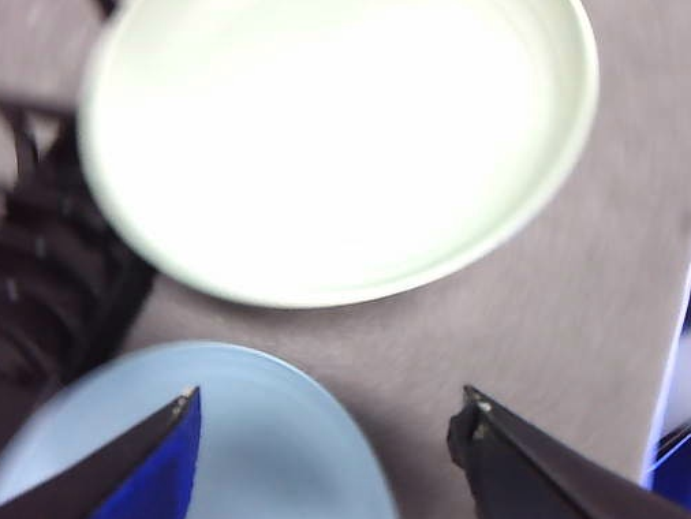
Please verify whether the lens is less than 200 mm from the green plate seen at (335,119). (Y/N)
N
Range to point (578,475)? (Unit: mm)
Estimated at 90 mm.
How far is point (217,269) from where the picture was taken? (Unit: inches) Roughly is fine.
Estimated at 11 in.
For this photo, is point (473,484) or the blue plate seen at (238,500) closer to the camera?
The nearer one is point (473,484).
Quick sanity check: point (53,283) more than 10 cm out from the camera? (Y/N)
Y
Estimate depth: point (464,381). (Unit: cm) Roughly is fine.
Its depth is about 29 cm.
